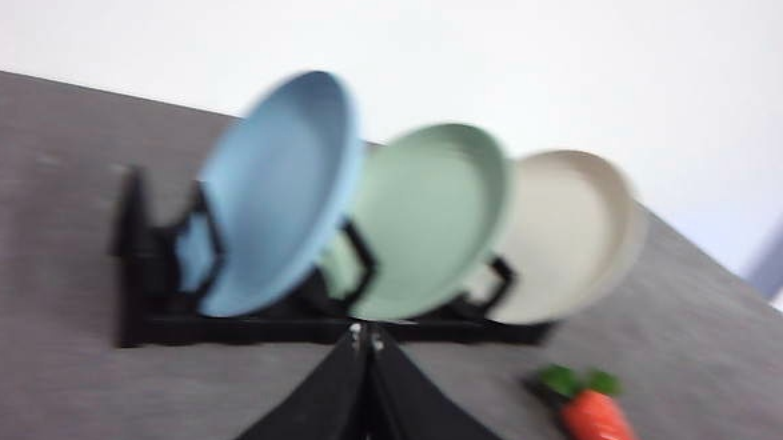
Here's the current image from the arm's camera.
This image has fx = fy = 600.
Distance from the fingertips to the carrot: 426 millimetres.
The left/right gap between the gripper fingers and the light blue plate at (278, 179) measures 69 millimetres left.
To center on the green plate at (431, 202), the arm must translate right.
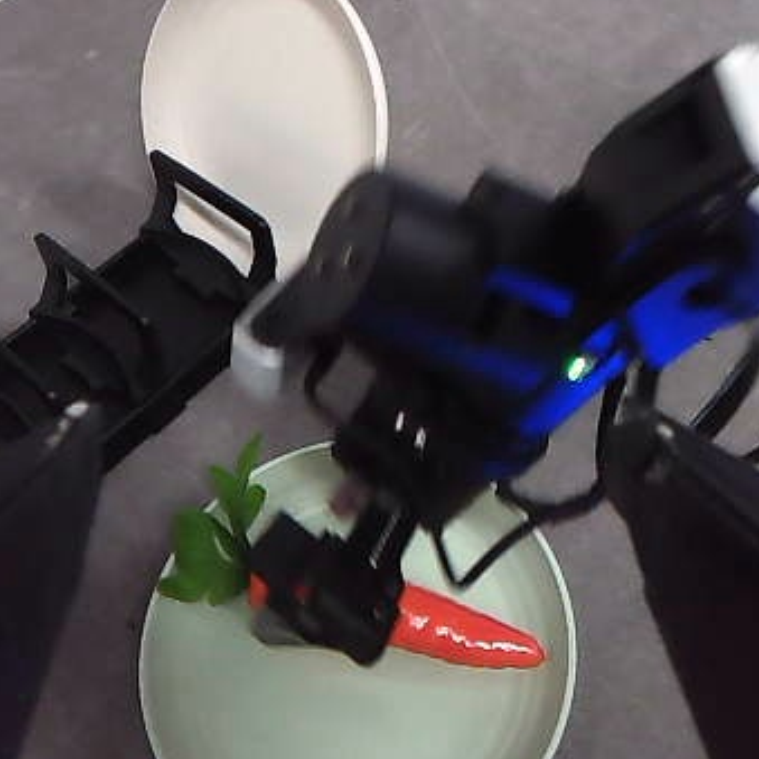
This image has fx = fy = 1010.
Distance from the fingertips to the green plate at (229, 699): 393 millimetres.
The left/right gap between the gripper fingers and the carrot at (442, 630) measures 39 millimetres right.
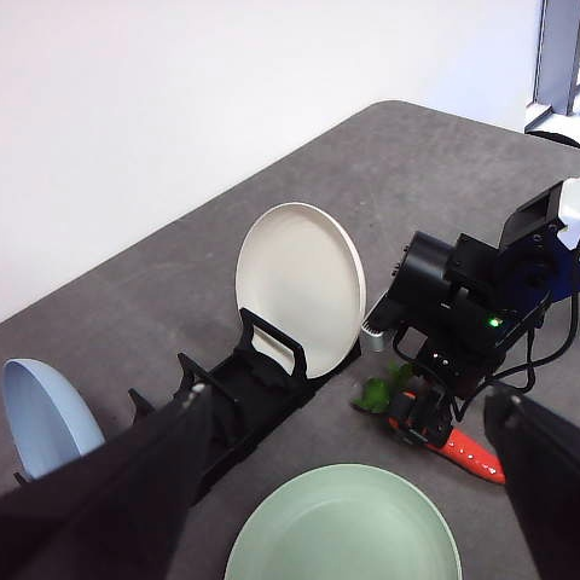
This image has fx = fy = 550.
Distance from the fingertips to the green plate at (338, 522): 425 millimetres.
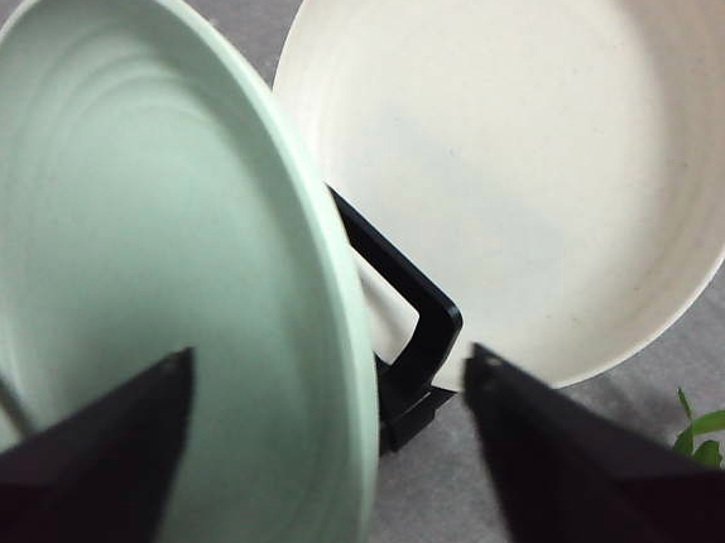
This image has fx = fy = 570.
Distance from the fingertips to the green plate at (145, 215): 80 millimetres.
